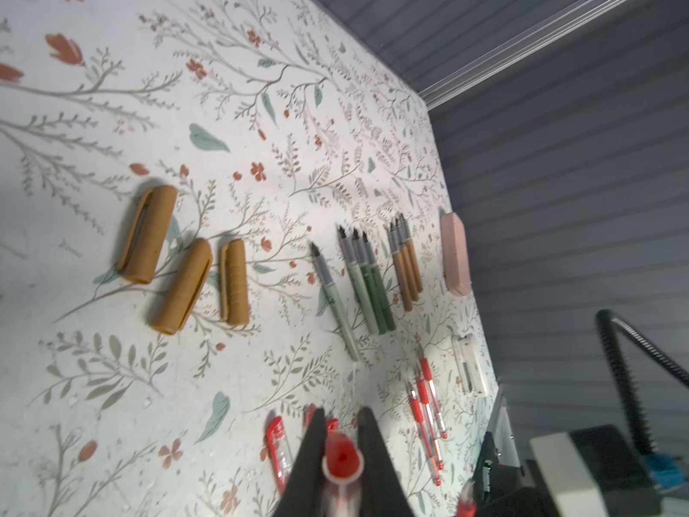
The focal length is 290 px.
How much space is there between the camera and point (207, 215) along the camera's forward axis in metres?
0.200

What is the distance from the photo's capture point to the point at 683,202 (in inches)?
21.94

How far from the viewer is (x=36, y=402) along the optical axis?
0.120 meters

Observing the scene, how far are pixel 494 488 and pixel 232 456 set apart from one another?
18.7 cm

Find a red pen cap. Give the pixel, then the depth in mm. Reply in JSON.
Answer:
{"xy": [343, 456], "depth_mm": 70}

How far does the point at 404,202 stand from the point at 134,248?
1.346 feet

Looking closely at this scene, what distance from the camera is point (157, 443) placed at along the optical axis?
0.151 metres

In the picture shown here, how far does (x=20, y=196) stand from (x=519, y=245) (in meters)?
0.818

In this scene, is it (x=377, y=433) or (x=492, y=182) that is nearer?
(x=377, y=433)

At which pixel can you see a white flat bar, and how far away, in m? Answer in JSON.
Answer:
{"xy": [470, 364], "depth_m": 0.522}

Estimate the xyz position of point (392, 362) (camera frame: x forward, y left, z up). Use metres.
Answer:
(0.360, -0.060, -0.121)

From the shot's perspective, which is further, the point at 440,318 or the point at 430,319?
the point at 440,318

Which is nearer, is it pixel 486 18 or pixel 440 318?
pixel 440 318

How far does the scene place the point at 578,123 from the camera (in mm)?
628

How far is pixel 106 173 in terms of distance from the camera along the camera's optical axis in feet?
0.516

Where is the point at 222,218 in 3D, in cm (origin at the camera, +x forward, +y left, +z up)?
(21.0, 8.9, 2.8)

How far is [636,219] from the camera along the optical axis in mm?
596

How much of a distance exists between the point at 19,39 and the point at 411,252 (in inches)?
16.58

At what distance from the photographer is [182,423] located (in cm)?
16.2
